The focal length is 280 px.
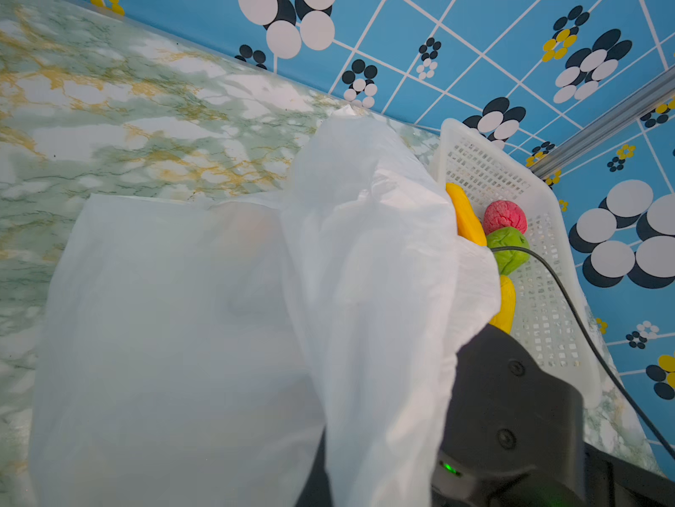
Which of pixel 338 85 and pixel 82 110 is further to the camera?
pixel 338 85

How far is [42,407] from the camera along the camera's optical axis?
23.0 centimetres

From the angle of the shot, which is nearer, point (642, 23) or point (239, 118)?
point (239, 118)

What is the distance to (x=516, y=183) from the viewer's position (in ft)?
1.61

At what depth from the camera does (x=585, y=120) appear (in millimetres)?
618

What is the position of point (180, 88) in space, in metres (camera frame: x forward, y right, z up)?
(0.372, -0.207, 0.205)

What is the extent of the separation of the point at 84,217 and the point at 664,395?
3.062ft

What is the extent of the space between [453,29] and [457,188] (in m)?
0.25

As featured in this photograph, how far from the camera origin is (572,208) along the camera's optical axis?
0.68 metres

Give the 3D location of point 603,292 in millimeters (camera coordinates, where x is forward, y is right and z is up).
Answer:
(617, 601, -82)

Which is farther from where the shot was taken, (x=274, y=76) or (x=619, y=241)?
(x=619, y=241)

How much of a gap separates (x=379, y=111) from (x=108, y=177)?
46.8 centimetres

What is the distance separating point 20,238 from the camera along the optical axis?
10.05 inches

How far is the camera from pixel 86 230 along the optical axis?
0.892ft

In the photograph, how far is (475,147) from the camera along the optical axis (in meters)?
0.46

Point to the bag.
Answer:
[234, 328]

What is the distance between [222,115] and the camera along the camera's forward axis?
0.38 meters

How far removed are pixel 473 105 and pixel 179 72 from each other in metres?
0.54
